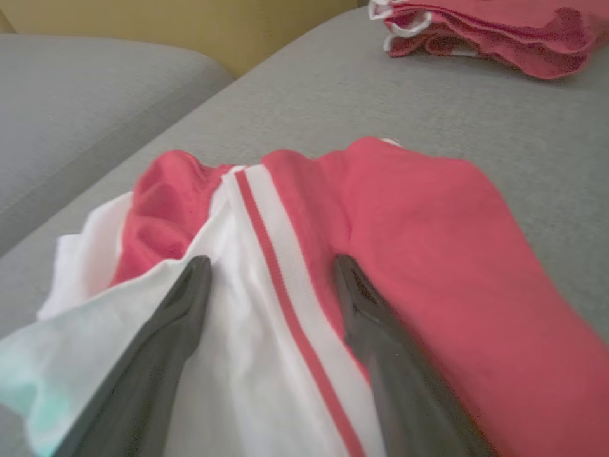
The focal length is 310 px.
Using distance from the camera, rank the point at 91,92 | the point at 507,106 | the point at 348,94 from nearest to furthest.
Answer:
the point at 507,106 → the point at 348,94 → the point at 91,92

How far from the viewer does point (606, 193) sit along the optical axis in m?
0.16

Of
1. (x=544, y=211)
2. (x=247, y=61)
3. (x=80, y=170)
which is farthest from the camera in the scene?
(x=247, y=61)

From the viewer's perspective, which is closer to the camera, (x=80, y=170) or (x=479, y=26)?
(x=479, y=26)

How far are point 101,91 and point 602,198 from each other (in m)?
0.51

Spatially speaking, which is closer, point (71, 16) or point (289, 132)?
point (289, 132)

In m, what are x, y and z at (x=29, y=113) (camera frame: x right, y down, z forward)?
(-0.358, -0.152, 0.366)

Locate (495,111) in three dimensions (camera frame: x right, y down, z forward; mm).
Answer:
(123, -76, 213)

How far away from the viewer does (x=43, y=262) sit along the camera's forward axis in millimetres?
175

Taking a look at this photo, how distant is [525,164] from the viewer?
0.587 feet

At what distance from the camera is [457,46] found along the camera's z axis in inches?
10.36

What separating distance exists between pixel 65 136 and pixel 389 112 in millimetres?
365

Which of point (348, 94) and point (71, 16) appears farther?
point (71, 16)

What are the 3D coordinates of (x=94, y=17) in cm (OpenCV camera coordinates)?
(-46.1, -46.9, 64.0)

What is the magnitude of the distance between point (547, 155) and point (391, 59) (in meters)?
0.16

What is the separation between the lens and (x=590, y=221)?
0.503 ft

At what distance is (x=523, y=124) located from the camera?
0.665 ft

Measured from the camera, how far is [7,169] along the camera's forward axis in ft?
1.02

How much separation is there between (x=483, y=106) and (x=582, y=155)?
0.06 meters

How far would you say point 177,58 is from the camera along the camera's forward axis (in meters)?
0.47

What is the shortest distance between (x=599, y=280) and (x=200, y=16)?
58.5 cm

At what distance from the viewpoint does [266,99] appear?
26.6cm
